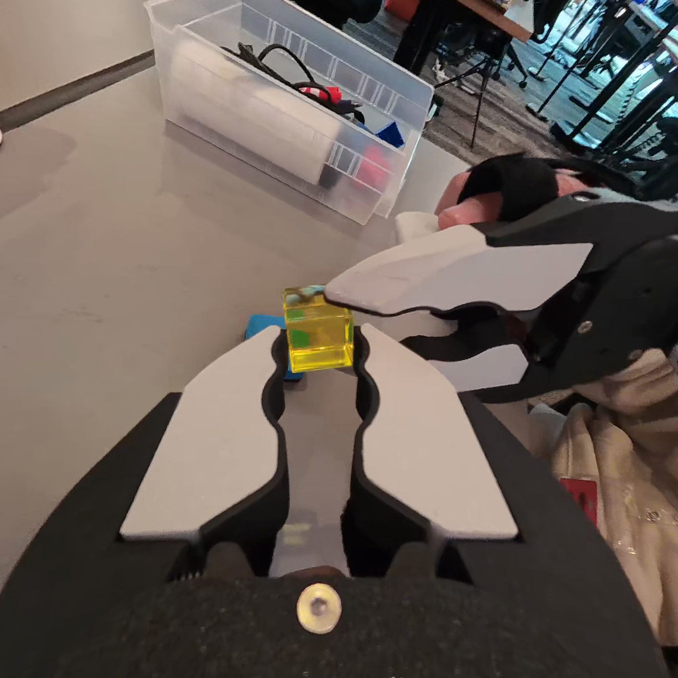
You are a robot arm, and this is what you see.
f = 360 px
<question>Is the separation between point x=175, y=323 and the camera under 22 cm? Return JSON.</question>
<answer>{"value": false}</answer>
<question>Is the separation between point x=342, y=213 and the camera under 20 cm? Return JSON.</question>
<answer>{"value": false}</answer>
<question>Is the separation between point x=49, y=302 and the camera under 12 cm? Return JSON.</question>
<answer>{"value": false}</answer>
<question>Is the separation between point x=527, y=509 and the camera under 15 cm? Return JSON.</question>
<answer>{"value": true}</answer>
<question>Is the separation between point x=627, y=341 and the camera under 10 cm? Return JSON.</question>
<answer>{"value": false}</answer>
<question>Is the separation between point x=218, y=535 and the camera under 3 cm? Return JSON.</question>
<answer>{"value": false}</answer>
